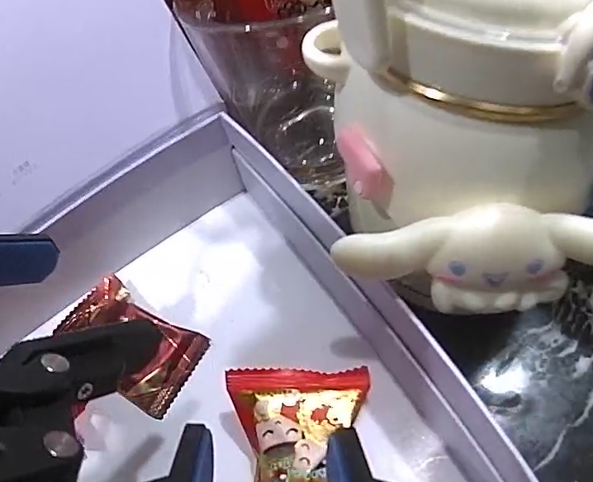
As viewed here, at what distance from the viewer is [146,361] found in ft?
0.48

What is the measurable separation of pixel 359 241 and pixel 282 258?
97 millimetres

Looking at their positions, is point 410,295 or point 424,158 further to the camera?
point 410,295

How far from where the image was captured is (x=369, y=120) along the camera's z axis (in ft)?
0.47

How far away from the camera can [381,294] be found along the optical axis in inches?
6.80

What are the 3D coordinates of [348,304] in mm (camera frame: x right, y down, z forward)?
(22, 26, 209)

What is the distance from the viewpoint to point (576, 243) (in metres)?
0.13

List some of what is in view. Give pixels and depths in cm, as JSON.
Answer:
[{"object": "white box", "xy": [436, 382], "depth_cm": 16.3}]

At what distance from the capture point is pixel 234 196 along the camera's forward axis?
266mm

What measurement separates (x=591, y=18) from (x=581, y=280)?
16.2 centimetres

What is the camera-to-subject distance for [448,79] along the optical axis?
11.6 centimetres

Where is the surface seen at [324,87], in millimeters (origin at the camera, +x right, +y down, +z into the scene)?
(13, -68, 217)

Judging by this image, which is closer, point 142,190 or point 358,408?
point 358,408

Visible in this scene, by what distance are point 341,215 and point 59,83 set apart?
0.481 ft

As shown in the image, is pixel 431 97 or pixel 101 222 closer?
pixel 431 97

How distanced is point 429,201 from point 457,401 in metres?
0.07

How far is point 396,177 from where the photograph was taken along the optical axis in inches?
5.71

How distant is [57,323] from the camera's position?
0.24m
